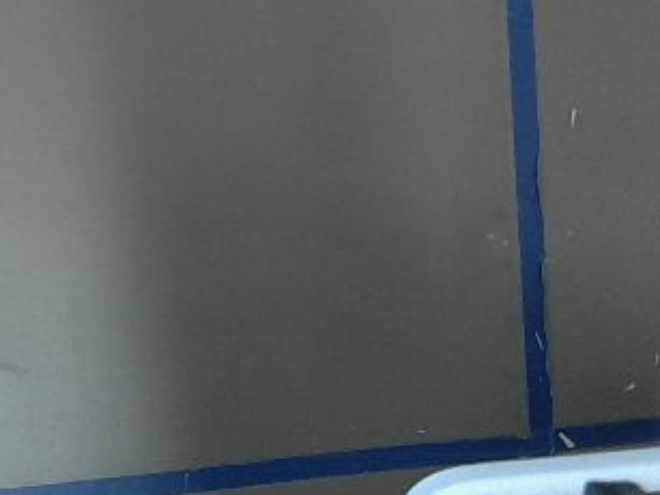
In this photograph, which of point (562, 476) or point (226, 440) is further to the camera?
point (226, 440)

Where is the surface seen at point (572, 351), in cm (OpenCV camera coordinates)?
(9.4, 4.1, 40.7)

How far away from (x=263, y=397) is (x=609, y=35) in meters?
0.19

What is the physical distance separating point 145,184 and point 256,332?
7.2cm

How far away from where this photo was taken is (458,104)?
1.267 feet

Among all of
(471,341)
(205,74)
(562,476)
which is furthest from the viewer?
(471,341)

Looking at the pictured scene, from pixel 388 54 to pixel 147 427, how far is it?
171 millimetres

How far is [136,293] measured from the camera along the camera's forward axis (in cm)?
38.2

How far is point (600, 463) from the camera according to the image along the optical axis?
25.5 cm

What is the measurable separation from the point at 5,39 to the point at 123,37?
0.144 feet

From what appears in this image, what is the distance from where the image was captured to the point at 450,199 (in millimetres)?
392

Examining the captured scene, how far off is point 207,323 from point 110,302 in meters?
0.04

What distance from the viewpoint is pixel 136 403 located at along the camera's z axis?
0.39 m

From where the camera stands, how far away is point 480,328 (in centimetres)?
40.1

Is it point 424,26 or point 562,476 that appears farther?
point 424,26

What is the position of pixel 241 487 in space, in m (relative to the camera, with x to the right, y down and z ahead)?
(-0.035, 0.096, 0.400)

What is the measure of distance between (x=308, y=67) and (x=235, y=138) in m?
0.04

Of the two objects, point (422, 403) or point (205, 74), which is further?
point (422, 403)

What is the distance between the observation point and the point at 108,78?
36.8cm

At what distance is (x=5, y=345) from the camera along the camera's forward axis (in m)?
0.38

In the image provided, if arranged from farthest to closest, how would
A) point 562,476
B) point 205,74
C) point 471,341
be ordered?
point 471,341
point 205,74
point 562,476

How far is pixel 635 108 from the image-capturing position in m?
0.40

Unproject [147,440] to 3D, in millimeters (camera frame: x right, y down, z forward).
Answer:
(-72, 76, 392)
